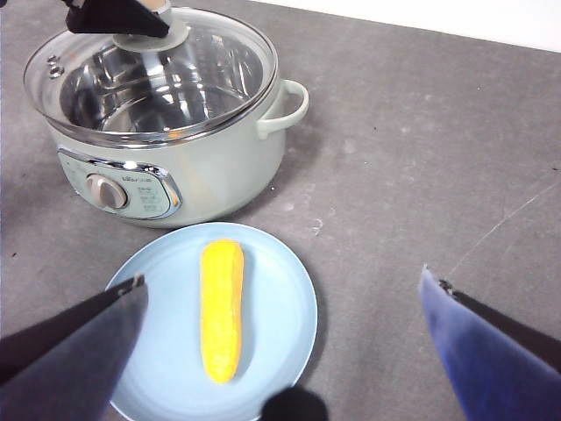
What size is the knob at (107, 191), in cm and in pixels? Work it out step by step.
Physical span ≈ 3.5 cm
Edges: (88, 189), (125, 194)
Span in pixels = √((125 - 88)² + (194 - 189)²) = 37 px
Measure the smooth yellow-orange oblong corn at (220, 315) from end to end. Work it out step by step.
Physical span ≈ 12.8 cm
Edges: (220, 382), (222, 239)
Span in pixels = √((222 - 220)² + (382 - 239)²) = 143 px
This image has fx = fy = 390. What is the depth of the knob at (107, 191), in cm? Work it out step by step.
Distance = focal length × physical span / span in pixels = 390 × 3.5 / 37 = 36.9 cm
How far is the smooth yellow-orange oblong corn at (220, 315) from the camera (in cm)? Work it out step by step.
Distance = focal length × physical span / span in pixels = 390 × 12.8 / 143 = 34.9 cm
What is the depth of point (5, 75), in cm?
63.1
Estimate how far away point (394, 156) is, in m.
0.503
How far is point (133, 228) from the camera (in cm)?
44.3
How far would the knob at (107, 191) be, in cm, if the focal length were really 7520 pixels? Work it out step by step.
Distance = focal length × physical span / span in pixels = 7520 × 3.5 / 37 = 711.4 cm
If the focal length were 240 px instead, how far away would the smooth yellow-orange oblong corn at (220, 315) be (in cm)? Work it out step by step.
Distance = focal length × physical span / span in pixels = 240 × 12.8 / 143 = 21.5 cm
